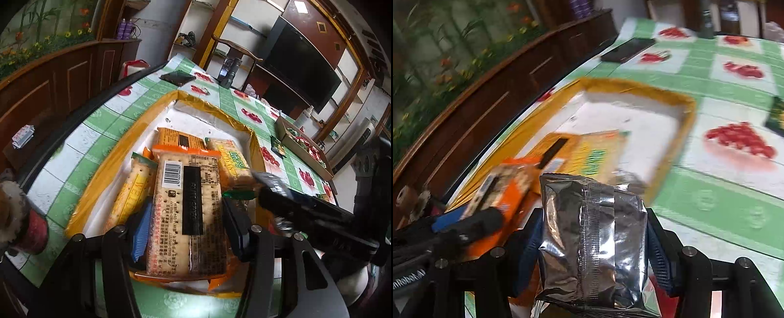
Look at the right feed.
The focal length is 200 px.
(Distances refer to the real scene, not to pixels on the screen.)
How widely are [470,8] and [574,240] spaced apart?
1.27 metres

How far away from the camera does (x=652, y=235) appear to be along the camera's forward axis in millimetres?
96

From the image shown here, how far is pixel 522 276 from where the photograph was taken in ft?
0.24

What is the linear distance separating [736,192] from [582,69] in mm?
407

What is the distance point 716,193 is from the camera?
163mm

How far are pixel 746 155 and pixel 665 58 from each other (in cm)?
29.1

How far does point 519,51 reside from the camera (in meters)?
1.02

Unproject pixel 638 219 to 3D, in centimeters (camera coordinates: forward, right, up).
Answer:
(10.4, 2.7, -3.2)

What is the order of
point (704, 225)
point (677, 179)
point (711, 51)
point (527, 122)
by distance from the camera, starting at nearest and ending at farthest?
point (704, 225) < point (677, 179) < point (527, 122) < point (711, 51)

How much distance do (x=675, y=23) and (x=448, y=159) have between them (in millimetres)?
1721

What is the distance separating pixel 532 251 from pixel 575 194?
0.04 m

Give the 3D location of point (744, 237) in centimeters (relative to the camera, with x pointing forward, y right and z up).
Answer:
(12.6, 13.4, -6.7)

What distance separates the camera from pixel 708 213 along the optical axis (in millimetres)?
155

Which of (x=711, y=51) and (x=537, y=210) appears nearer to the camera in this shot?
(x=537, y=210)

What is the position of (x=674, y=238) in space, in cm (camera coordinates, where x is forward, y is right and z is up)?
(8.6, 4.2, -3.8)

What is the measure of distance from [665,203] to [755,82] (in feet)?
0.96

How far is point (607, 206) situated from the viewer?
0.352ft

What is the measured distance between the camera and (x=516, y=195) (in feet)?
0.54

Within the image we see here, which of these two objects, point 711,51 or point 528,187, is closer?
point 528,187

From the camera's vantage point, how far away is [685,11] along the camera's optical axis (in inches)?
39.72

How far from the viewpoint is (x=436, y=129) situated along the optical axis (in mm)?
736

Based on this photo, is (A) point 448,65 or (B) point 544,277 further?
(A) point 448,65

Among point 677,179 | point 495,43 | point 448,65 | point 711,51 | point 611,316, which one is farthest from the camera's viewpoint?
point 495,43
